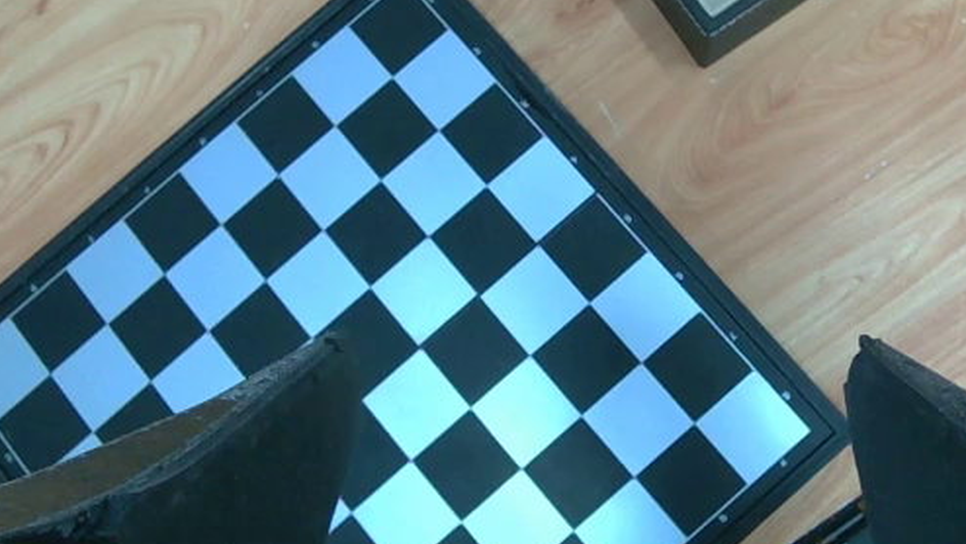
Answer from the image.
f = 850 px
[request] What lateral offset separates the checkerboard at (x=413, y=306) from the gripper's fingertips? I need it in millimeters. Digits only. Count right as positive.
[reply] -89
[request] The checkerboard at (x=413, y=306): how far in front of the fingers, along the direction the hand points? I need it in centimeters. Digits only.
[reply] 14.4
